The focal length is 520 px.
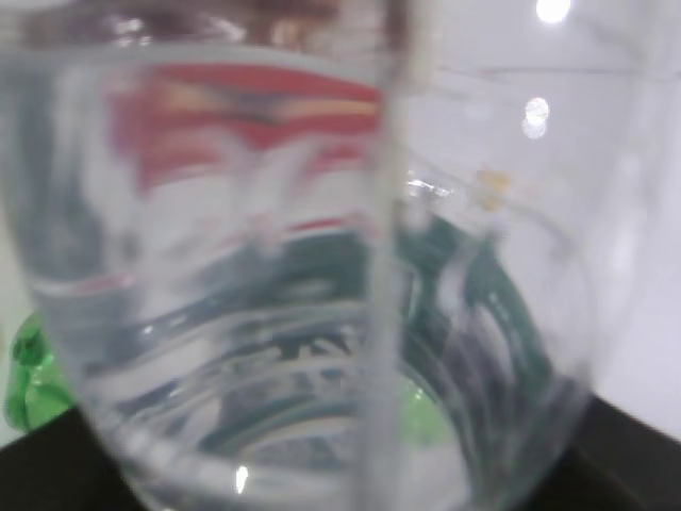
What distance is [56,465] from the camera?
64mm

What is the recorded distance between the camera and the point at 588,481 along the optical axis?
0.198ft

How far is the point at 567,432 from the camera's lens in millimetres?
71

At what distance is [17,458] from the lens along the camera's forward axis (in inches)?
2.58

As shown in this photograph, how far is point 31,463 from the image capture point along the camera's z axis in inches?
2.52

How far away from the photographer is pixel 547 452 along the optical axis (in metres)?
0.072

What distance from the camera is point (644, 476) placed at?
2.34 inches

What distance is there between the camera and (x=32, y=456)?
2.60 inches
